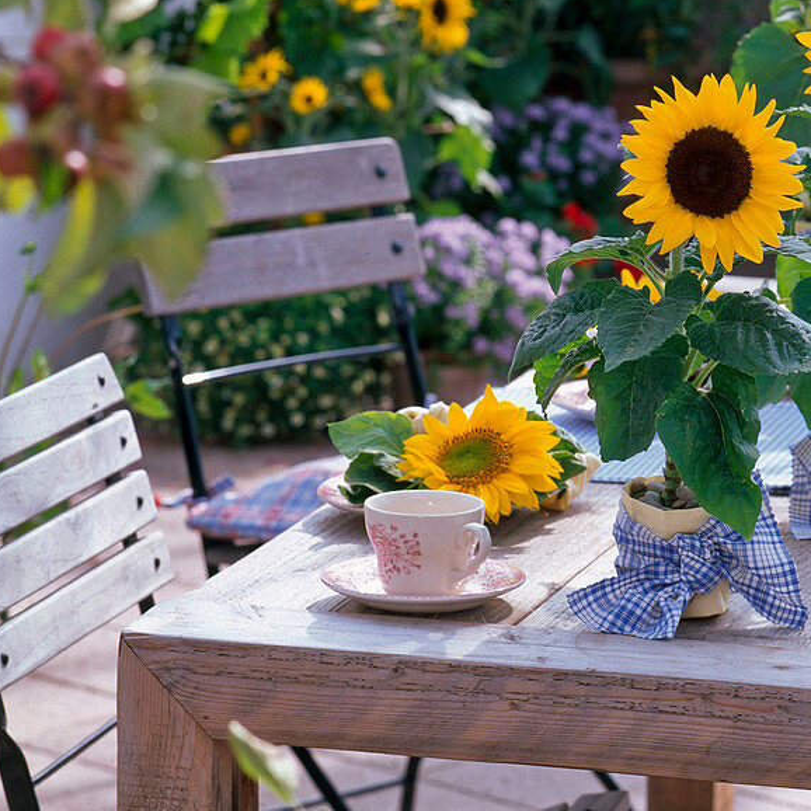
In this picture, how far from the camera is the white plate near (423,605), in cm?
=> 199.7cm
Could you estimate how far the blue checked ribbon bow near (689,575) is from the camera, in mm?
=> 1986mm
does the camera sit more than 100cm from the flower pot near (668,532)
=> yes
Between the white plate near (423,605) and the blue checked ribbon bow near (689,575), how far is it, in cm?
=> 20.0cm
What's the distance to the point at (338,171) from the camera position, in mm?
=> 3400mm
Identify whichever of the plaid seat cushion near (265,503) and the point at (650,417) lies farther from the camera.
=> the plaid seat cushion near (265,503)
